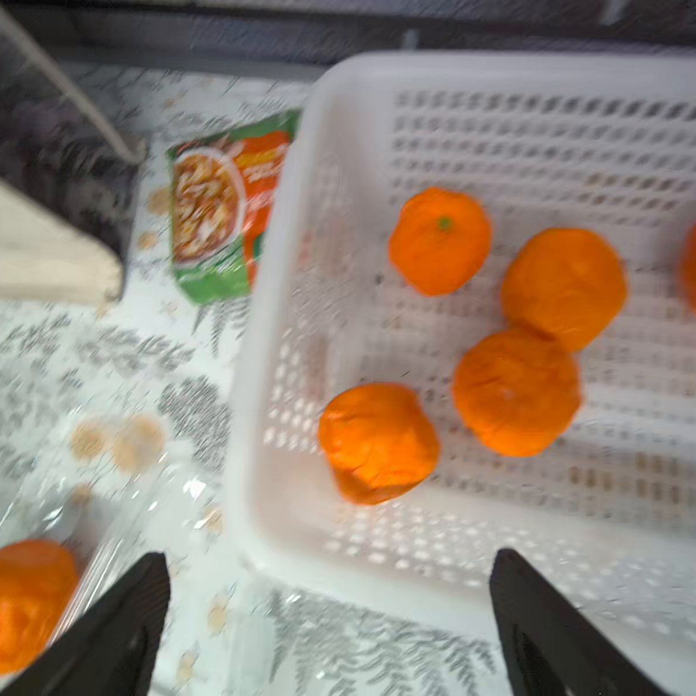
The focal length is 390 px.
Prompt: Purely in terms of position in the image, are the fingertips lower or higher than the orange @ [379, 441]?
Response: lower

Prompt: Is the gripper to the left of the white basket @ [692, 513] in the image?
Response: yes

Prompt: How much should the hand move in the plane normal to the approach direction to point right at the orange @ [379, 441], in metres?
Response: 0.028 metres right, 0.042 metres down

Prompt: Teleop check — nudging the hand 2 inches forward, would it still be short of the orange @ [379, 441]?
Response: yes

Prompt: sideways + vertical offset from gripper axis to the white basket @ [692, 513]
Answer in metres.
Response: 0.225 metres right, 0.102 metres down

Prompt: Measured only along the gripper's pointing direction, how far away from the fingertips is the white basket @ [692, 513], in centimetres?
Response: 11.2 centimetres

